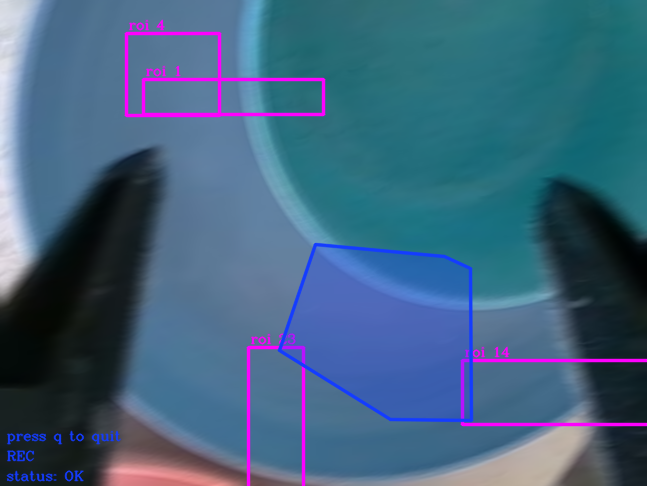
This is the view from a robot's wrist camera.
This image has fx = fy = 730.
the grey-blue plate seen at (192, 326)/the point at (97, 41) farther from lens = the grey-blue plate seen at (192, 326)
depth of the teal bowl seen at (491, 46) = 20.1cm
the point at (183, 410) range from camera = 19.7cm
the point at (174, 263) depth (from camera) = 19.5cm
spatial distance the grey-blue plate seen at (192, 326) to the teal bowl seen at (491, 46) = 11.2cm
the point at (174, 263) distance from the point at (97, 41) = 6.1cm
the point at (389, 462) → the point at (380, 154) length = 9.0cm
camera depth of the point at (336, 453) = 21.4cm
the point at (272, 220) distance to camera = 20.1cm
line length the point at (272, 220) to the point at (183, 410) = 5.7cm
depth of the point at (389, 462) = 21.8cm
